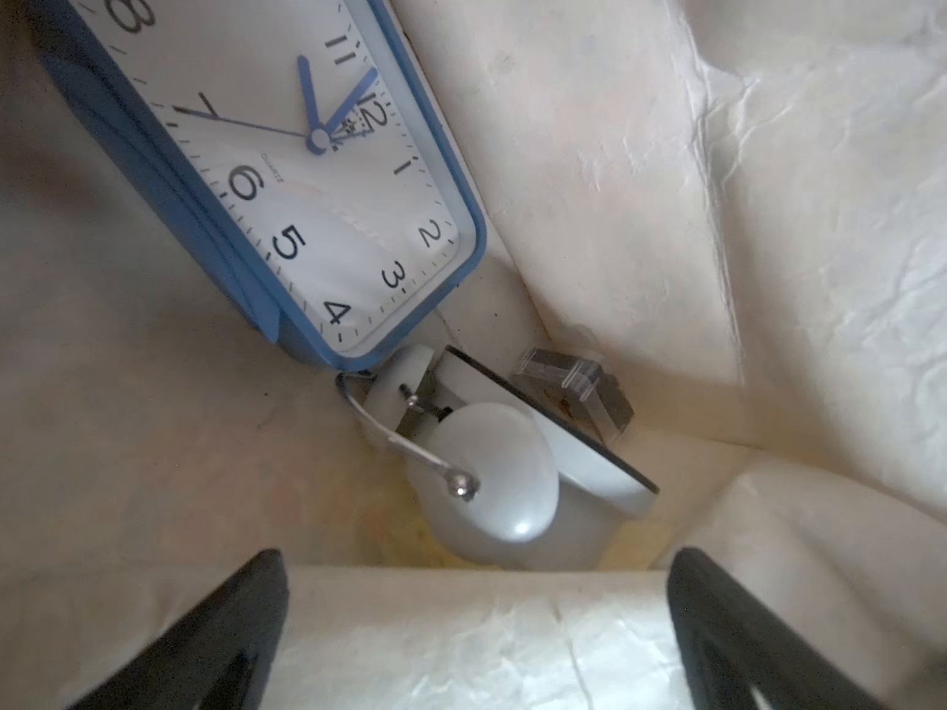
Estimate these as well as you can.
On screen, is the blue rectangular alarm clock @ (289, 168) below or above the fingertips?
above
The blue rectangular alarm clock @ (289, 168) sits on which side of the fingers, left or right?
left
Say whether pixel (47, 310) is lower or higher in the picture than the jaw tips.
higher
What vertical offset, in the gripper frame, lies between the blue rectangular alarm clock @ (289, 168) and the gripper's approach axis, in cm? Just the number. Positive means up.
7.2
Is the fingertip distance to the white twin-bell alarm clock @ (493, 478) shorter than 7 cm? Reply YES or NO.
YES
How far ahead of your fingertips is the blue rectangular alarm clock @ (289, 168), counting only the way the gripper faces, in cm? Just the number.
9.8
